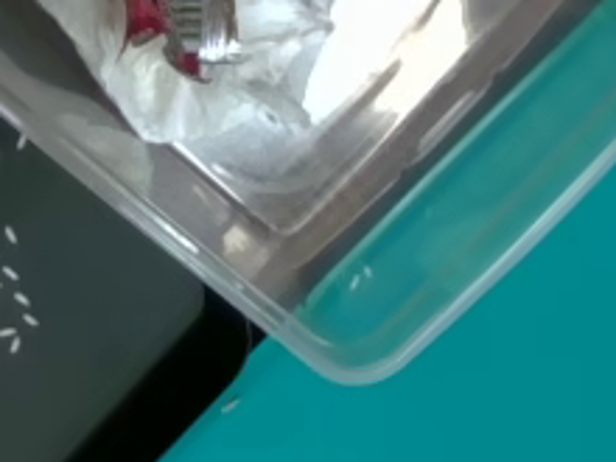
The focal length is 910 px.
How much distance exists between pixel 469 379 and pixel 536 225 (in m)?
0.152

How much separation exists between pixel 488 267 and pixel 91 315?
161mm

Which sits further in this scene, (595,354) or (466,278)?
(595,354)

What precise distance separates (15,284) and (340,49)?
0.492 feet

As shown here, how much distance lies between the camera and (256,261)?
0.354 m

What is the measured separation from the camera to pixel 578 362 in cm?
41.4

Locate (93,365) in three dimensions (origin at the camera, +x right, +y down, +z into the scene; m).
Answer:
(-0.084, 0.052, 0.356)

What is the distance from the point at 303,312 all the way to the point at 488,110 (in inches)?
4.16

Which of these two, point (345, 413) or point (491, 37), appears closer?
point (491, 37)

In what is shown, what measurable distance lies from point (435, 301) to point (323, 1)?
0.115m

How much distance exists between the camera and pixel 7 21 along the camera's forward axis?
0.285 meters

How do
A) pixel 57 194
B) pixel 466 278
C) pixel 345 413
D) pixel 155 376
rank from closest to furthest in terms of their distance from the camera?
pixel 466 278 < pixel 57 194 < pixel 155 376 < pixel 345 413

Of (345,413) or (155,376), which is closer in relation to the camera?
(155,376)

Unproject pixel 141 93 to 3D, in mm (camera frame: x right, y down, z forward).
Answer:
(-54, -44, 289)

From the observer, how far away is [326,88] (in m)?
0.339

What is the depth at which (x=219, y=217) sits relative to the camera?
1.135 ft

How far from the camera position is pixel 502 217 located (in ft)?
0.919

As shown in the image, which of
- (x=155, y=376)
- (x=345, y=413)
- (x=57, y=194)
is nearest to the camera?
(x=57, y=194)

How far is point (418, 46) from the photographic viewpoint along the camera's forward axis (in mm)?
344

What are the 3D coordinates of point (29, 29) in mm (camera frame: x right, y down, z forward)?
(-90, -65, 289)

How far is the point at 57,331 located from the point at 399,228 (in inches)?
5.44

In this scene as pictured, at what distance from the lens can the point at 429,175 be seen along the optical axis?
35.5 centimetres

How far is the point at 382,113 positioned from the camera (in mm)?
349
